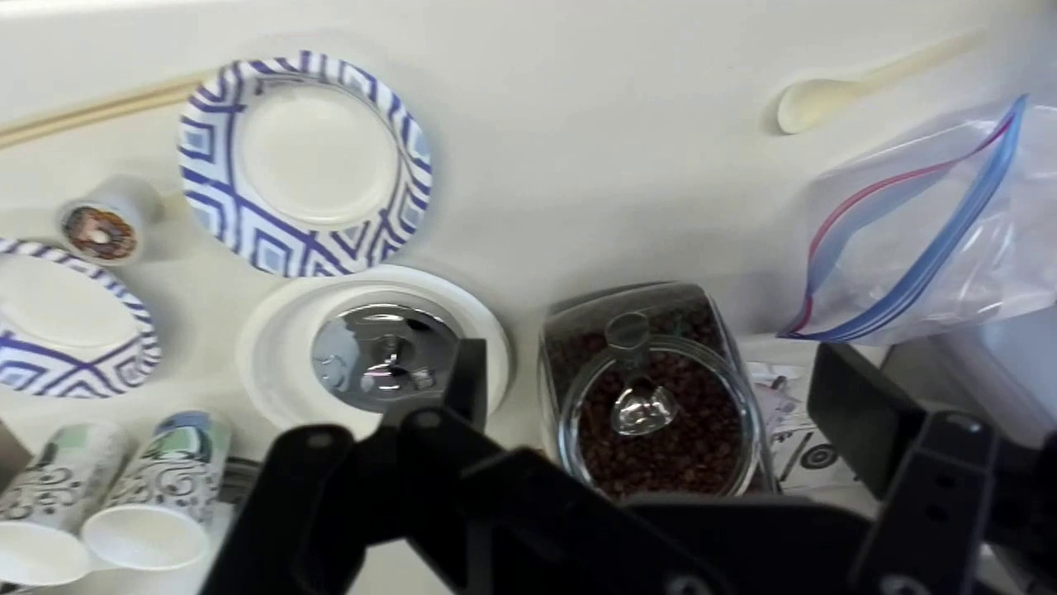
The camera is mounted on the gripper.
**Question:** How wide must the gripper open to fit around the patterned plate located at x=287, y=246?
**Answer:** About 0.155 m.

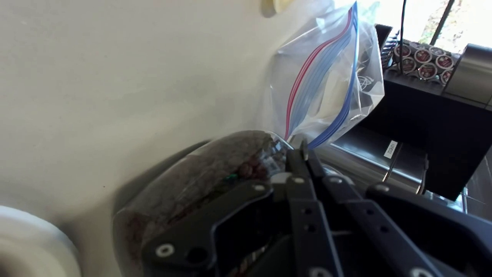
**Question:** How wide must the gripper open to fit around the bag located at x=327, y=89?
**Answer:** About 0.135 m.

